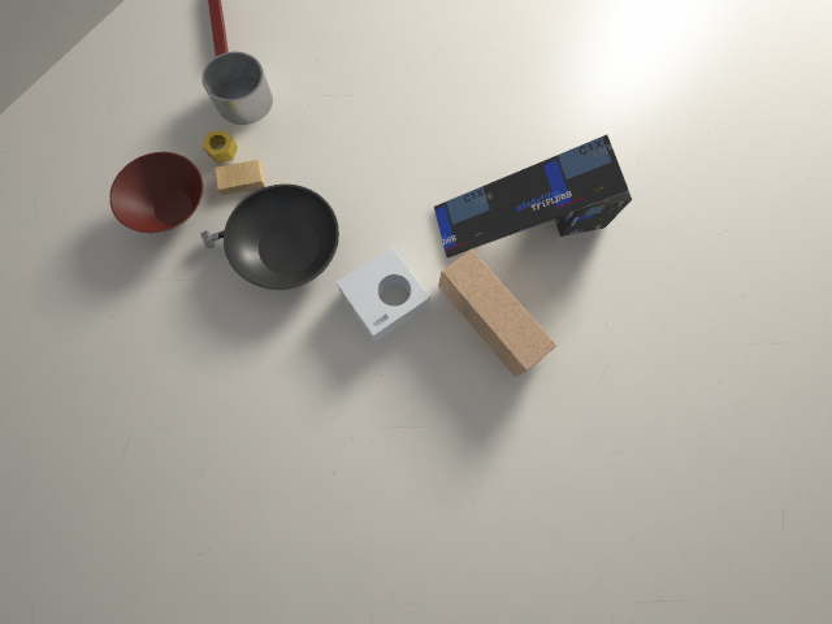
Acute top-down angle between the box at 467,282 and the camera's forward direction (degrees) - 43 deg
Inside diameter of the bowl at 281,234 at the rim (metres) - 0.118 metres
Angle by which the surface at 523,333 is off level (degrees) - 0 deg
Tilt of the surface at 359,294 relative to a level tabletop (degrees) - 0 deg
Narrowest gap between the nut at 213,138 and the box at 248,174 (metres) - 0.013 metres
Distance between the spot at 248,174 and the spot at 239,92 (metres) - 0.125 metres
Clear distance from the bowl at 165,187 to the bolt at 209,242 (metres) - 0.019 metres
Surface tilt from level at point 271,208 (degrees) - 43 deg
